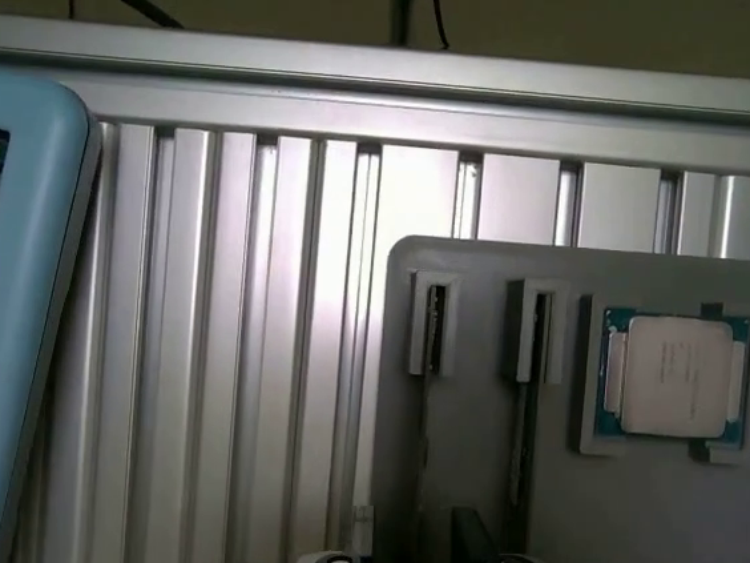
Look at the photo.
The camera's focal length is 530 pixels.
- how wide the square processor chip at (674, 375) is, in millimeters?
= 50
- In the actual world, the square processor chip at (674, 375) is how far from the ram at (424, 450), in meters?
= 0.092
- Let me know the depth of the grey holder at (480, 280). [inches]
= 7.7
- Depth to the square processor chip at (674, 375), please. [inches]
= 7.2
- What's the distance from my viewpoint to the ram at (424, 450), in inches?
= 7.5
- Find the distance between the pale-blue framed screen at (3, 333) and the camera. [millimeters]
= 168
